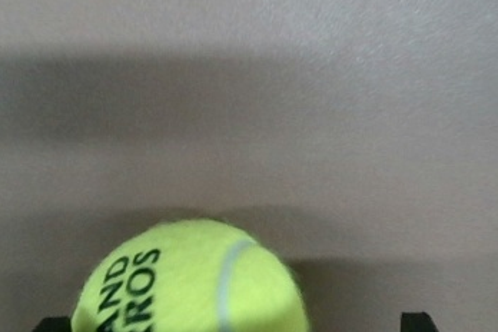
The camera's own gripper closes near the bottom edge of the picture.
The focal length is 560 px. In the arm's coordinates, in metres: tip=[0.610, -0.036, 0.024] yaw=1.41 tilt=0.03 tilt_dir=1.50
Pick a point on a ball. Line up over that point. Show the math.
Ball: pixel (191, 329)
Going straight down, the gripper lands at: (238, 329)
Error right in the picture ≈ -0.010 m
Error up in the picture ≈ 0.015 m
Picture right, in the arm's axes = (cos(yaw), sin(yaw)) = (cos(1.41), sin(1.41)) = (0.160, 0.987)
Picture up, in the arm's axes = (-sin(yaw), cos(yaw)) = (-0.987, 0.160)
Move = error right · picture right + error up · picture up = -0.010 · (0.160, 0.987) + 0.015 · (-0.987, 0.160) = (-0.016, -0.007) m
New position = tip + move = (0.610, -0.036) + (-0.016, -0.007) = (0.594, -0.043) m
Length of the move = √((-0.016)² + (-0.007)²) = 0.017 m
Lined up before moving (within 0.02 m)? 0.017 < 0.02, so yes
